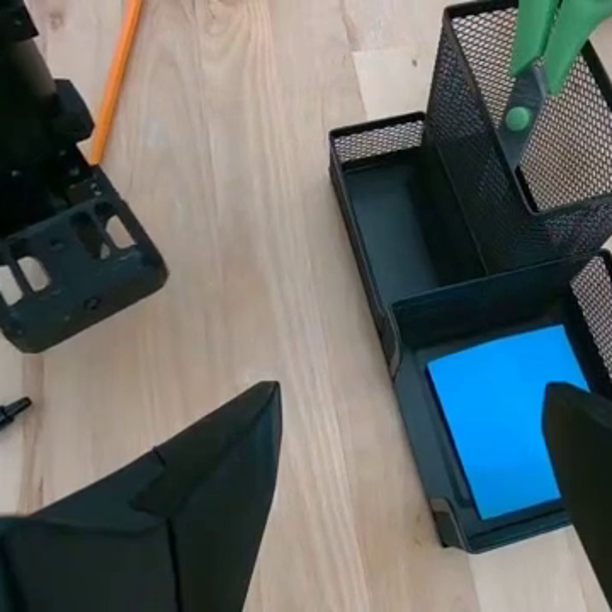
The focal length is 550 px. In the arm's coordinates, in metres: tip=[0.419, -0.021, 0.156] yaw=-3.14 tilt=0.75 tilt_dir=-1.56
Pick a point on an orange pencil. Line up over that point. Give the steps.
Orange pencil: pixel (119, 70)
Where the gripper would land: (379, 476)
Offset right in the picture ≈ -0.155 m
Offset up in the picture ≈ 0.231 m
Picture right, in the arm's axes = (cos(yaw), sin(yaw)) = (cos(-3.14), sin(-3.14)) = (-1.000, -0.002)
Picture up, in the arm's axes = (-sin(yaw), cos(yaw)) = (0.002, -1.000)
Move = offset right * picture right + offset up * picture up = -0.155 * (-1.000, -0.002) + 0.231 * (0.002, -1.000) = (0.155, -0.231) m
Goal = tip + move = (0.419, -0.021) + (0.155, -0.231) = (0.574, -0.252) m
Length of the move = sqrt(0.155^2 + (-0.231)^2) = 0.278 m
Lined up to begin with (within 0.02 m)? 0.278 >= 0.02, so no
